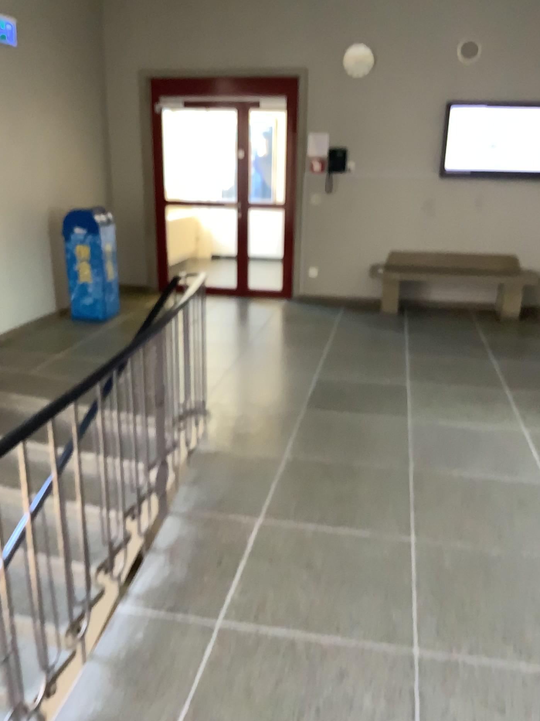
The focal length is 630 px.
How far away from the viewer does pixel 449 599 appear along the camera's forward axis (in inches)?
93.4

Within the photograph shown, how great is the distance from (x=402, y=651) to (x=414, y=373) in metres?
2.86

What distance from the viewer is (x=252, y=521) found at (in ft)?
9.42

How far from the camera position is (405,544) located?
8.89 ft

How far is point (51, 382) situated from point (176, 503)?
1.91 metres

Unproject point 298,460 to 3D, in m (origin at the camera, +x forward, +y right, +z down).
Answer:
(3.47, 0.16, 0.55)

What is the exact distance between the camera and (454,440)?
3.72m

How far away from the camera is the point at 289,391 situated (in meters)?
4.45

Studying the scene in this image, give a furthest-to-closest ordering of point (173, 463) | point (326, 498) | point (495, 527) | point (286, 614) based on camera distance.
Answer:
point (173, 463), point (326, 498), point (495, 527), point (286, 614)

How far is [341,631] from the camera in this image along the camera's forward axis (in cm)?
220

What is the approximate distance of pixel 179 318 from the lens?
360 centimetres

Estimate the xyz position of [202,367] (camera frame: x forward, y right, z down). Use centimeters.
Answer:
(383, -41, 4)

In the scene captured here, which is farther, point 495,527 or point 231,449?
point 231,449

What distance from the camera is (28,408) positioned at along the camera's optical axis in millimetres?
4173

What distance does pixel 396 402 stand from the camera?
14.0ft

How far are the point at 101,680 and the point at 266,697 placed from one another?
53 cm

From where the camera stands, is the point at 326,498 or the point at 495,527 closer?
the point at 495,527

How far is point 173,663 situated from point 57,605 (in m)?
1.26

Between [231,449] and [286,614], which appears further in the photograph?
[231,449]

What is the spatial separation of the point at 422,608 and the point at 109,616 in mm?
1145

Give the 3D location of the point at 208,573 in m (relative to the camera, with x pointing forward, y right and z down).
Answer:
(2.51, -0.25, 0.85)

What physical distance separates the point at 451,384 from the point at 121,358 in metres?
2.88

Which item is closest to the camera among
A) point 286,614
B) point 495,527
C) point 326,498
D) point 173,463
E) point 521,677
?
point 521,677
